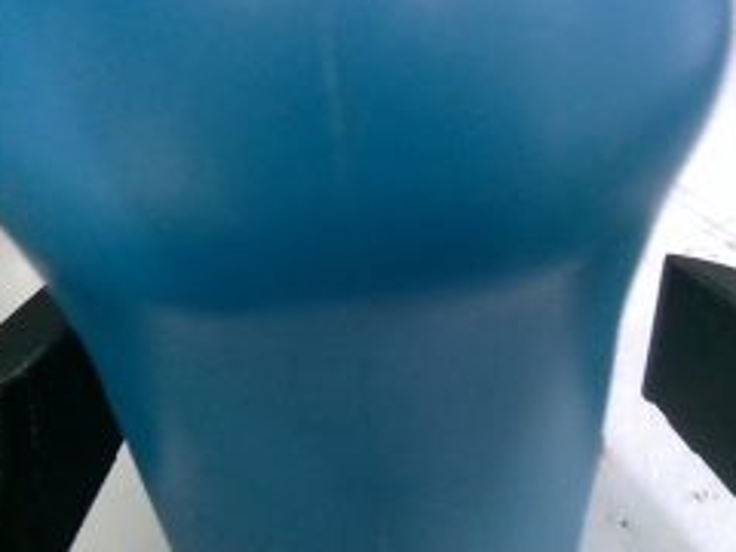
real distance the surface at <305, 464> to the surface at <728, 495>: 15.9 centimetres
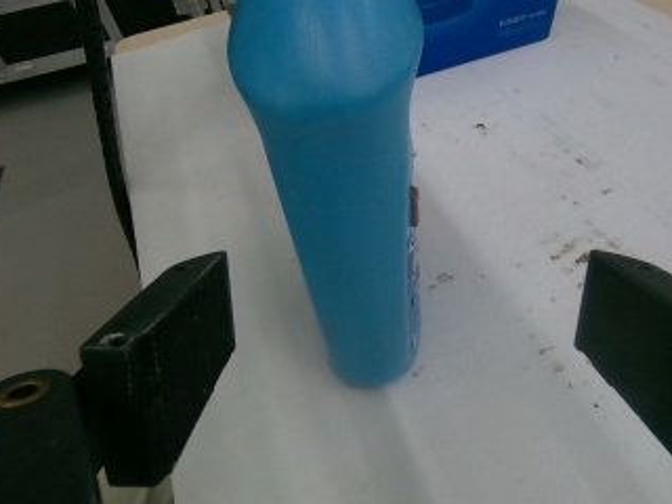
real distance the surface at <605, 22> to the surface at <400, 242>: 41.5 centimetres
